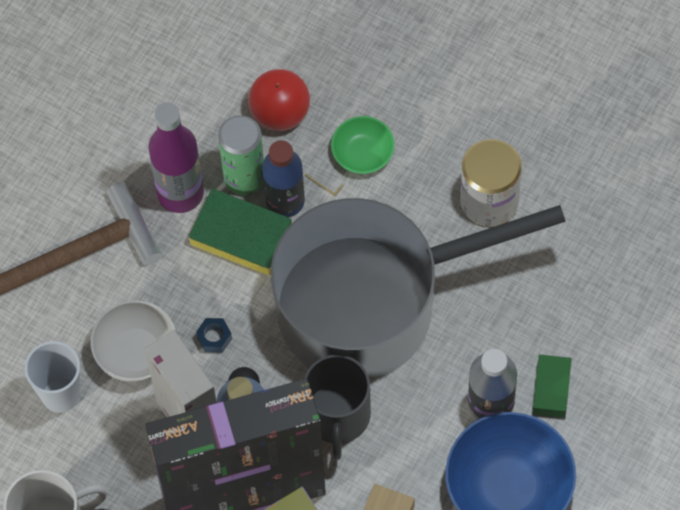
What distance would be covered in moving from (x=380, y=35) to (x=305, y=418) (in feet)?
2.25

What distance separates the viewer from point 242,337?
3737 mm

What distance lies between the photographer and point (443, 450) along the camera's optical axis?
3674 mm

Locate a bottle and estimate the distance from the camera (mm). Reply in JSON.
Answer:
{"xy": [175, 161], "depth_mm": 3669}

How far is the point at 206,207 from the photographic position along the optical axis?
3.78 metres

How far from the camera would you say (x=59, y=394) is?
11.885 ft

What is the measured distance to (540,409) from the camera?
12.036 ft

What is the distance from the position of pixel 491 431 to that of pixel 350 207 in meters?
0.33

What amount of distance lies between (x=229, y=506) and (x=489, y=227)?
50.5cm

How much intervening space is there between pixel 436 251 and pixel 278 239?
223mm

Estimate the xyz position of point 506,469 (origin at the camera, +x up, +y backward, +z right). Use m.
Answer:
(-0.262, -3.658, 0.203)

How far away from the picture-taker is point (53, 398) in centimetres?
363.4

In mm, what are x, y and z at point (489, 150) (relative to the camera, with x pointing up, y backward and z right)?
(129, -3708, 185)

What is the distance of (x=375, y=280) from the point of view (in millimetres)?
3759

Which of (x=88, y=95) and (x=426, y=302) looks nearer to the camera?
(x=426, y=302)

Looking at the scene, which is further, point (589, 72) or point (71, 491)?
point (589, 72)

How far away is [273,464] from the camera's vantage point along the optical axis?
3.50 m
